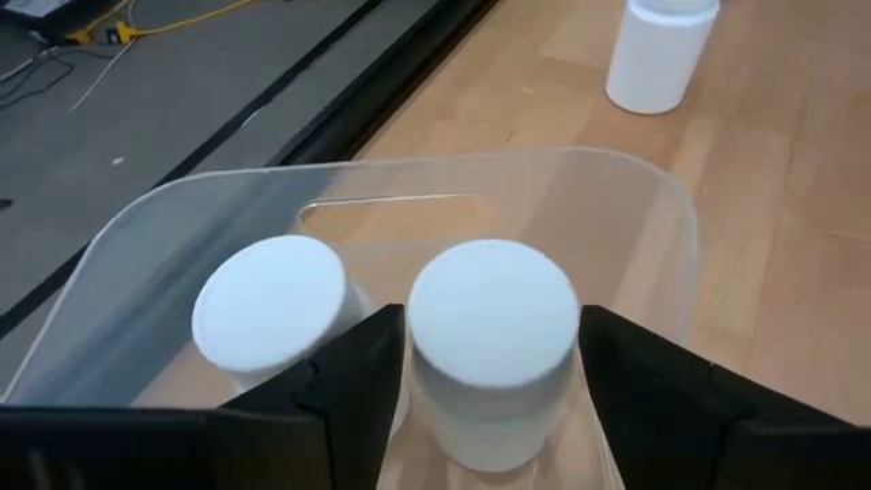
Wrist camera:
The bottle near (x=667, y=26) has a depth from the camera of 8 inches.
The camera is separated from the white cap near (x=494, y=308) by 4 inches.
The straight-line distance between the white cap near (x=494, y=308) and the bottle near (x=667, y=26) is 7 inches.
